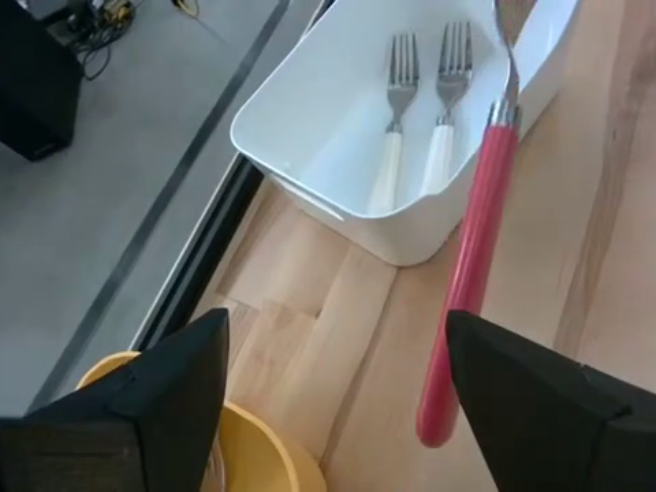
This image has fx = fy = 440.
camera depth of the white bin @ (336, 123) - 34.6 centimetres.
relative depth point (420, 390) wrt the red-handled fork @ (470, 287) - 11.4 centimetres.
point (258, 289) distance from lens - 31.5 centimetres.
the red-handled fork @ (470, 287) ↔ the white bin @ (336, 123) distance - 23.9 centimetres.
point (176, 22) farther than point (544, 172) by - 188.7 centimetres.
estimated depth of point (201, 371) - 8.1 centimetres.
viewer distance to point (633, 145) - 27.1 centimetres.
